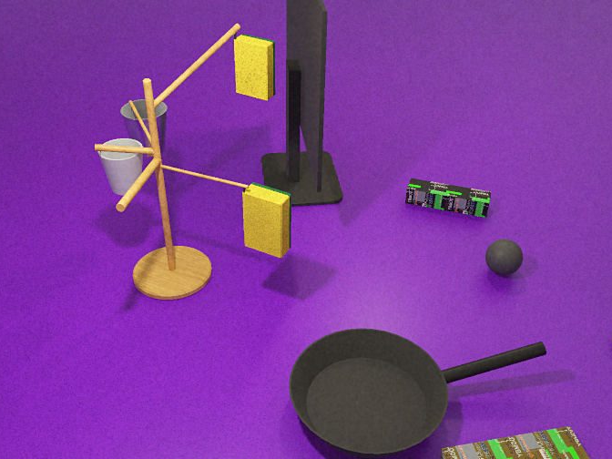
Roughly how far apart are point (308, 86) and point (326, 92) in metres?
0.661

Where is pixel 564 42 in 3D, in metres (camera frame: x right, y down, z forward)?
(0.872, -0.632, 2.268)

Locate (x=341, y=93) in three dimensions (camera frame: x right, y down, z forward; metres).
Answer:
(0.100, -0.389, 1.925)

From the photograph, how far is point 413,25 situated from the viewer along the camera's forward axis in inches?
93.49

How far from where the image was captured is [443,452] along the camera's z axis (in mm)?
959

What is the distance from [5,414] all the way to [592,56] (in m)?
1.983

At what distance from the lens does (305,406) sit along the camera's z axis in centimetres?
103.0

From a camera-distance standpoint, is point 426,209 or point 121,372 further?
point 426,209

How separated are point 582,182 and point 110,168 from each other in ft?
3.502

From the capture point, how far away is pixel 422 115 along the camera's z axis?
182.5cm

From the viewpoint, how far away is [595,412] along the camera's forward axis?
103.9 centimetres

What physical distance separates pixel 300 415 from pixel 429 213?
63.4 cm

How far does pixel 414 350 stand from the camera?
108.5cm

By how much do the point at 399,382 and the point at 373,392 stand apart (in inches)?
1.82

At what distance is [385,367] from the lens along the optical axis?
1100 mm

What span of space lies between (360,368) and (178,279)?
0.385 m

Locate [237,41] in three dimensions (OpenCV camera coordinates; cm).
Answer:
(-11.6, -31.8, 113.7)

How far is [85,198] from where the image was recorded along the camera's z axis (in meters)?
1.480

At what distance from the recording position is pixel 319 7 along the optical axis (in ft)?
3.548
